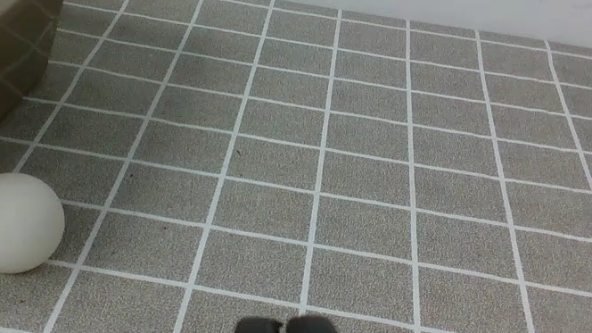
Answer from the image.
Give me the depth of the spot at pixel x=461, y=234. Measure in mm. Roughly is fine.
397
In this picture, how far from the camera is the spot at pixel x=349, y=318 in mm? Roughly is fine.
341
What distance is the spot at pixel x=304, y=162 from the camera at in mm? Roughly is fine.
429
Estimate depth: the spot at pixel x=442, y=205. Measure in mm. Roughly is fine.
414
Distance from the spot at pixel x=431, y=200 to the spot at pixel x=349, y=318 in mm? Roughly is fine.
99
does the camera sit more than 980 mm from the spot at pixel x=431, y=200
no
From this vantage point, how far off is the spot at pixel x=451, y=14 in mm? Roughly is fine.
591
